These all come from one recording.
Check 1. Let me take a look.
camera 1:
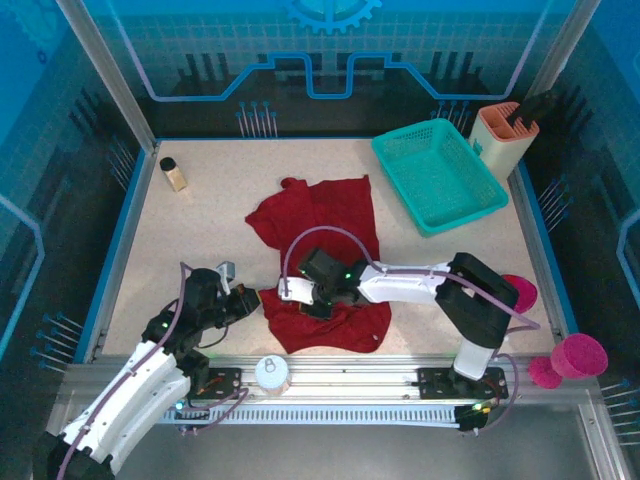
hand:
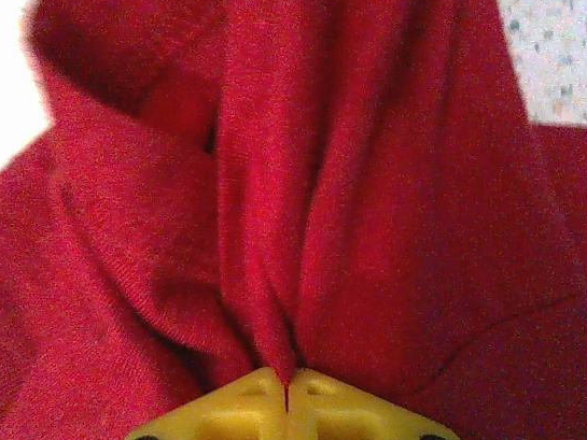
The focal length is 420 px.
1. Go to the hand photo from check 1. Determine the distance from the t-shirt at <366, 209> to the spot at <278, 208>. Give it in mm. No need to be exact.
21 mm
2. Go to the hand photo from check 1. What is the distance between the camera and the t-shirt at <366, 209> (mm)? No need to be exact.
98 mm
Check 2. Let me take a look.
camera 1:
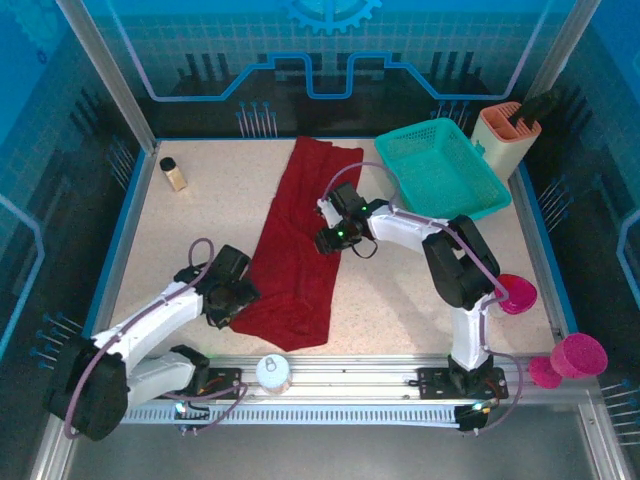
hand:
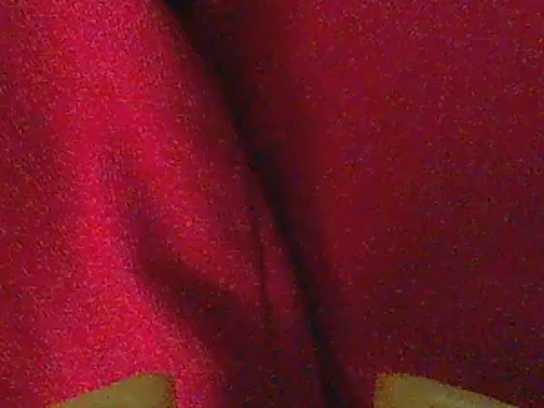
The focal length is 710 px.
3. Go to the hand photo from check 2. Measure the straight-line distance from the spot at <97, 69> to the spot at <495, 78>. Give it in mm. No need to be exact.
62 mm
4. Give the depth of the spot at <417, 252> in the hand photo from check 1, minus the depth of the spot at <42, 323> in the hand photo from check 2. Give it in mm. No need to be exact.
-28 mm
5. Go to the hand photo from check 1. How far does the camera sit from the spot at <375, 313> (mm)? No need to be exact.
95 mm
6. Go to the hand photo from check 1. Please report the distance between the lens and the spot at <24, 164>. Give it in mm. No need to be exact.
109 mm
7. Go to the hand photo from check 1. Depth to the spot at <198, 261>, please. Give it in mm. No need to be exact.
98 mm
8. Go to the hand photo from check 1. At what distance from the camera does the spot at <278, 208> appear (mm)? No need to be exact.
92 mm
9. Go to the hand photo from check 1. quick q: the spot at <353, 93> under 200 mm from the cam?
Yes
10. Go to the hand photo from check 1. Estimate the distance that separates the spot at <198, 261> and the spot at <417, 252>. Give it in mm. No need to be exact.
52 mm
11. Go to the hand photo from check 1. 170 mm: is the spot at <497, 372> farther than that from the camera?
No
